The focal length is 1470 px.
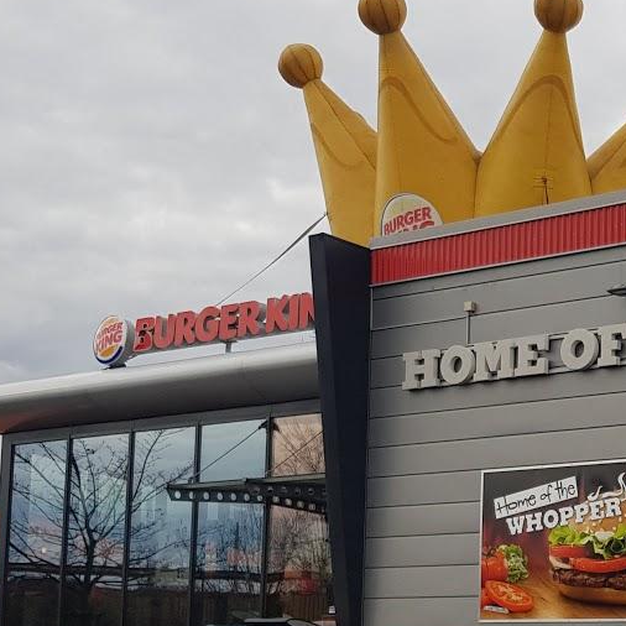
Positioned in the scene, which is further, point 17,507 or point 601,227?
point 17,507

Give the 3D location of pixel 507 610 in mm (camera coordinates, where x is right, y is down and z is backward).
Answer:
(1989, 3042, -14827)

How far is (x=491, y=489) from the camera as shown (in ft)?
50.1

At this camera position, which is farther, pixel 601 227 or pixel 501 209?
pixel 501 209

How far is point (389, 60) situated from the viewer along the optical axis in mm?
19475

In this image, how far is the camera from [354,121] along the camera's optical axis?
70.4 feet

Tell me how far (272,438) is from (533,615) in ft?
17.7

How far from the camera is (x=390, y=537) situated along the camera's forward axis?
1589 cm

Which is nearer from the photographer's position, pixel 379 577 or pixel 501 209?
pixel 379 577

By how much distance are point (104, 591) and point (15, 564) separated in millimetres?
1968

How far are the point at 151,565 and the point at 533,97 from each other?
8041 mm

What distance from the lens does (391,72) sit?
19.4 metres

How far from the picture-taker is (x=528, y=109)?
752 inches

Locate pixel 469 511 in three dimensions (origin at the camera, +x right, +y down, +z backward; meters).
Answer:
(1.64, 2.09, -15.36)

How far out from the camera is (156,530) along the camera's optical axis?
2012cm

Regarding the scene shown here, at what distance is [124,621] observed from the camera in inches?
792

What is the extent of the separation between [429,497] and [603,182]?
640cm

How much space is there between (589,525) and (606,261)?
270 centimetres

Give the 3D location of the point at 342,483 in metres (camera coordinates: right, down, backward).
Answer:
(0.31, 1.83, -15.79)

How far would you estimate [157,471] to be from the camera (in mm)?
20315

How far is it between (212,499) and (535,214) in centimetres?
634
